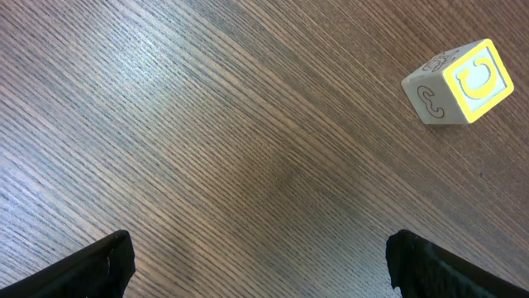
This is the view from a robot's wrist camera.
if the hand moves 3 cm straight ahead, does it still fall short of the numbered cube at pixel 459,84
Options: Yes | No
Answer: Yes
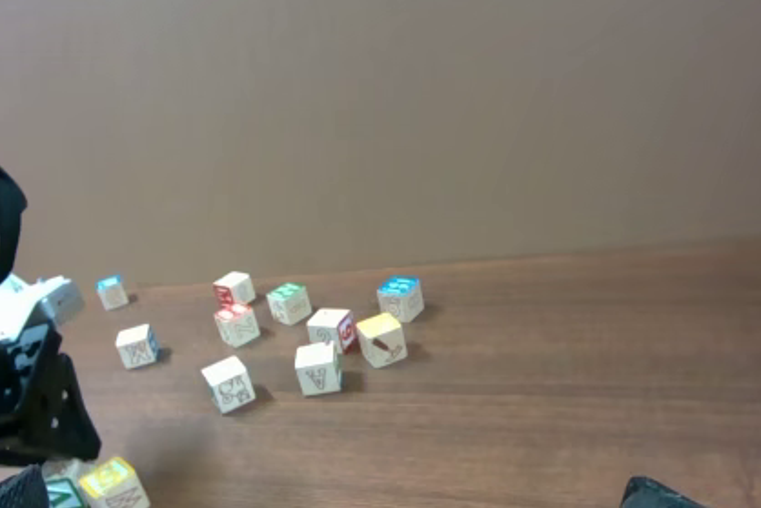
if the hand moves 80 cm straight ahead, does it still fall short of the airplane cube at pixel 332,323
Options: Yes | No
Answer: No
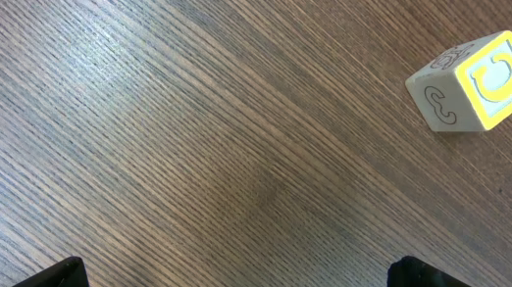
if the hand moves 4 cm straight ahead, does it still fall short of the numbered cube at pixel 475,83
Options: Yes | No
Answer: Yes
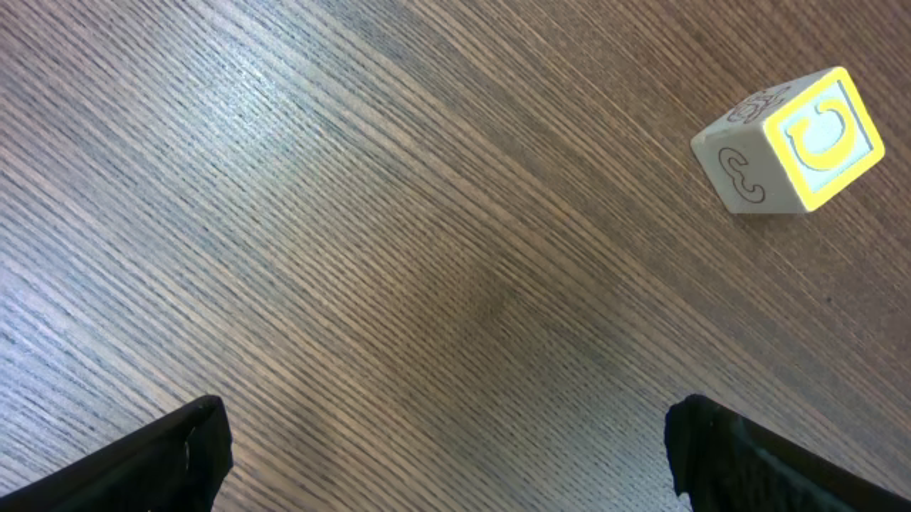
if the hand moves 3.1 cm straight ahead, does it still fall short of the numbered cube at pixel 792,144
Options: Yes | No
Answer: Yes
